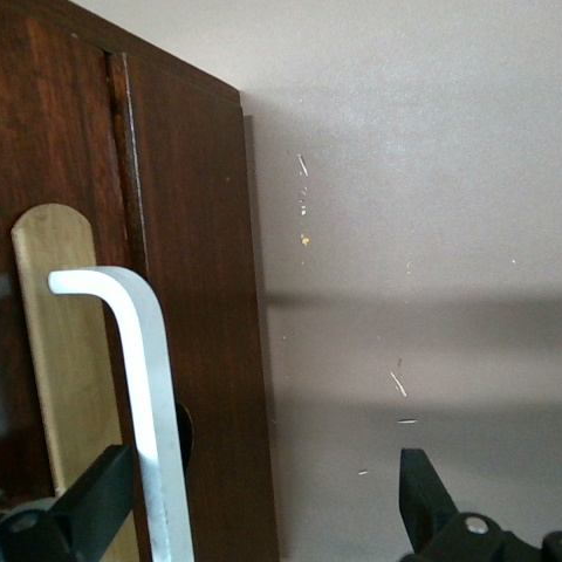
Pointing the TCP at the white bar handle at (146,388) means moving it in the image up.
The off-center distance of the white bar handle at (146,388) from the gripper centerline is 35 mm to the left.
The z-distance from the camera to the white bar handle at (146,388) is 136 mm.
